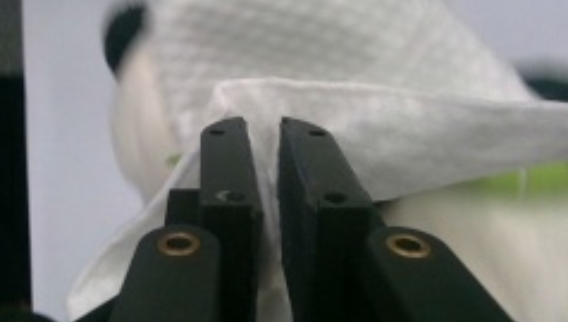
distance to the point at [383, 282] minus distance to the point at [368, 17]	-8 centimetres
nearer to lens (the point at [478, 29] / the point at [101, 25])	The point at [101, 25]
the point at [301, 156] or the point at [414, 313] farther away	The point at [301, 156]
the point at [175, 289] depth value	6 centimetres
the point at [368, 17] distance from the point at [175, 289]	11 centimetres
